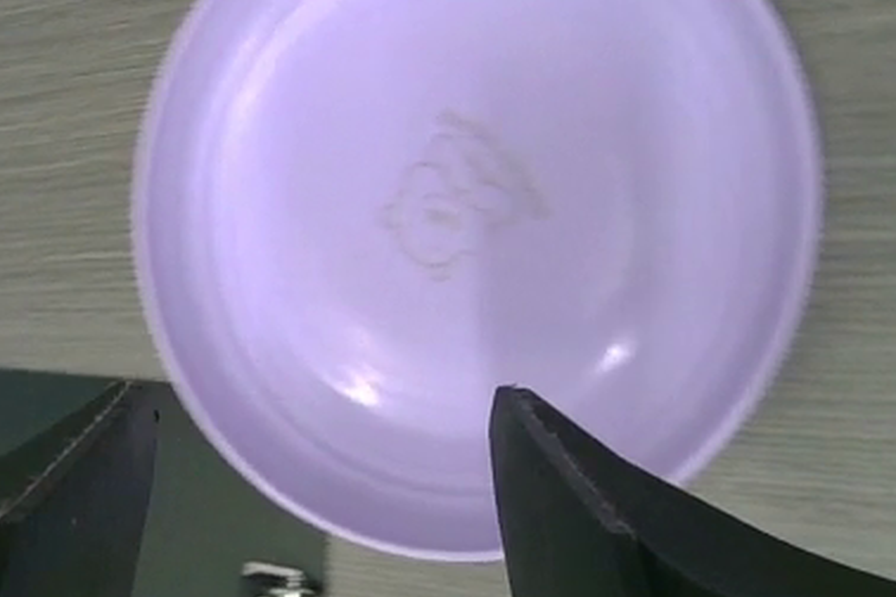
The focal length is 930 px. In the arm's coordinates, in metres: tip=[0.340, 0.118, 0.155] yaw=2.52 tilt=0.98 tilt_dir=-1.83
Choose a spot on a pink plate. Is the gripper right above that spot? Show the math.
Pink plate: at (482, 126)
Going straight down, the gripper lands at: (537, 357)
Error right in the picture ~ -0.016 m
Error up in the picture ~ 0.067 m
Picture right, in the arm's axes = (cos(yaw), sin(yaw)) = (cos(2.52), sin(2.52)) = (-0.813, 0.582)
Picture up, in the arm's axes = (-sin(yaw), cos(yaw)) = (-0.582, -0.813)
Move = error right * picture right + error up * picture up = -0.016 * (-0.813, 0.582) + 0.067 * (-0.582, -0.813) = (-0.026, -0.064) m
New position = tip + move = (0.340, 0.118) + (-0.026, -0.064) = (0.314, 0.054) m
Length of the move = sqrt((-0.026)**2 + (-0.064)**2) = 0.069 m
Lined up (within 0.02 m)? 0.069 >= 0.02, so no
